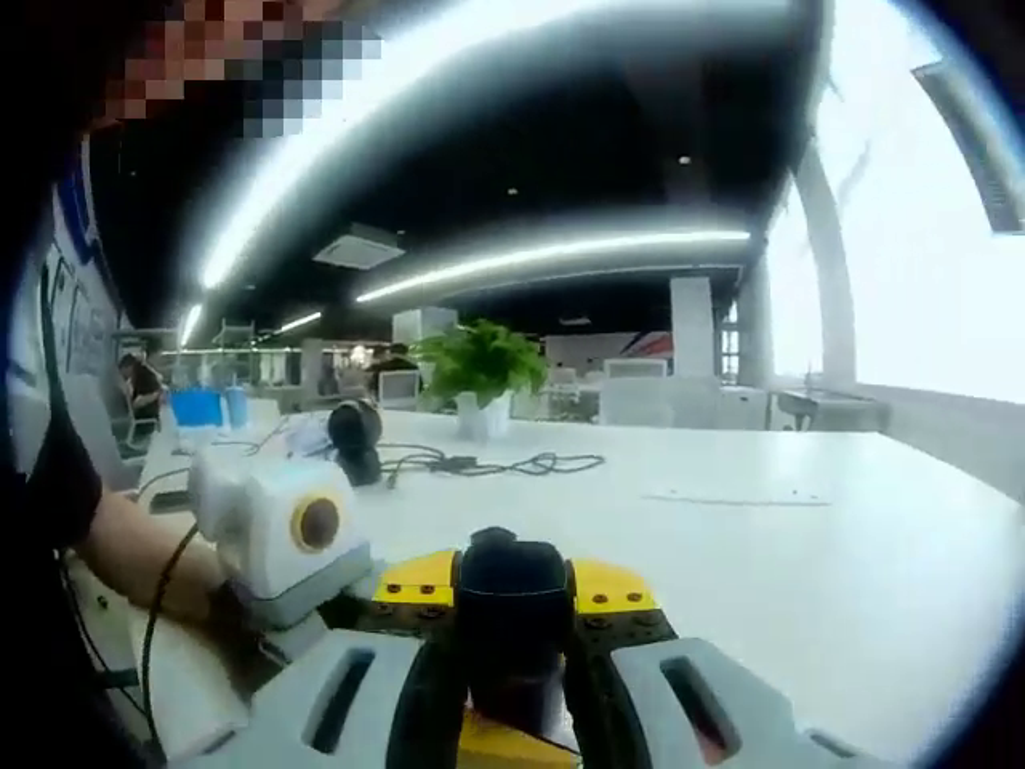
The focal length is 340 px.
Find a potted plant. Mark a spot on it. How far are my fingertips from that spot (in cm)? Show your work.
Where the fingertips would meet: at (556, 534), depth: about 12.8 cm
Potted plant: at (482, 361), depth: about 83.6 cm
Forward = object depth - fingertip depth = 83.6 - 12.8 = 70.8 cm
Right of the fingertips: about -12.4 cm
Down from the fingertips: about -14.1 cm
Total distance = sqrt(forward^2 + right^2 + down^2) = sqrt(70.8^2 + (-12.4)^2 + (-14.1)^2) = 73.2 cm
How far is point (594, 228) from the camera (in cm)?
353.0
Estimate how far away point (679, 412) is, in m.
1.339
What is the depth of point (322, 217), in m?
2.701
